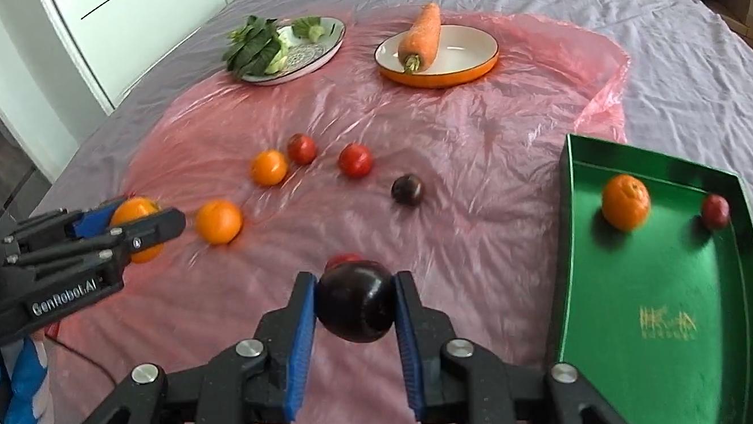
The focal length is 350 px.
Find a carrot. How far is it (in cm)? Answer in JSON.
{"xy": [418, 49], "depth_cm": 40.5}
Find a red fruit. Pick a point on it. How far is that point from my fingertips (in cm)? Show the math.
Where the fingertips would meet: at (355, 287), depth ~ 12.9 cm
Red fruit: at (355, 162), depth ~ 32.6 cm
Forward = object depth - fingertip depth = 32.6 - 12.9 = 19.7 cm
Right of the fingertips ~ 0.2 cm
Down from the fingertips ~ -6.3 cm
Distance = sqrt(forward**2 + right**2 + down**2) = sqrt(19.7**2 + 0.2**2 + (-6.3)**2) = 20.7 cm
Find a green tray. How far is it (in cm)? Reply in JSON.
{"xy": [634, 339], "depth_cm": 17.3}
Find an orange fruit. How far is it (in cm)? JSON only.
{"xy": [624, 198], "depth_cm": 21.2}
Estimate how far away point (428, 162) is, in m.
0.31
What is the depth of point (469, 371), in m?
0.07
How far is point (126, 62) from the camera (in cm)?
93.3
